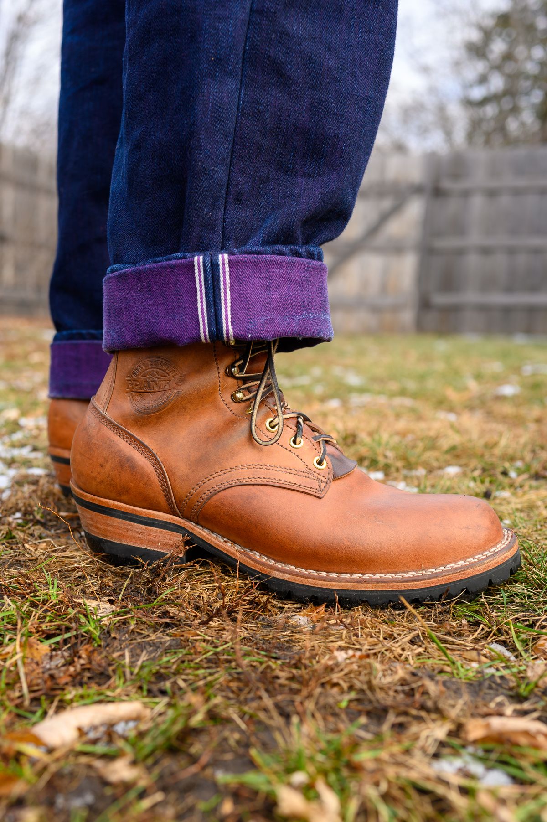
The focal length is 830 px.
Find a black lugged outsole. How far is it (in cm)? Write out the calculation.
Location: (301, 588)
Endpoints: (88, 542), (502, 582)
Span in the image = sqrt((502 - 88)**2 + (582 - 542)**2) = 416 px
Actual span ~ 28.6 cm
Depth = focal length * actual span / span in the image = 830 * 28.6 / 416 = 57.1 cm
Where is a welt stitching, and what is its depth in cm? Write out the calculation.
Location: (371, 577)
Endpoints: (201, 528), (504, 547)
Span in the image = sqrt((504 - 201)**2 + (547 - 528)**2) = 304 px
Actual span ~ 20.8 cm
Depth = focal length * actual span / span in the image = 830 * 20.8 / 304 = 56.8 cm
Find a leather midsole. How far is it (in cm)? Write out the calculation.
Location: (189, 531)
Endpoints: (80, 518), (514, 554)
Span in the image = sqrt((514 - 80)**2 + (554 - 518)**2) = 435 px
Actual span ~ 31.3 cm
Depth = focal length * actual span / span in the image = 830 * 31.3 / 435 = 59.7 cm
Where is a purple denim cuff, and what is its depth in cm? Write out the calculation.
Location: (215, 300)
Endpoints: (103, 307), (327, 293)
Span in the image = sqrt((327 - 103)**2 + (307 - 293)**2) = 224 px
Actual span ~ 14.9 cm
Depth = focal length * actual span / span in the image = 830 * 14.9 / 224 = 55.2 cm
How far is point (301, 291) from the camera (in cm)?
56.2
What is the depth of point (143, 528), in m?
0.60
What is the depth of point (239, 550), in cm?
58.6
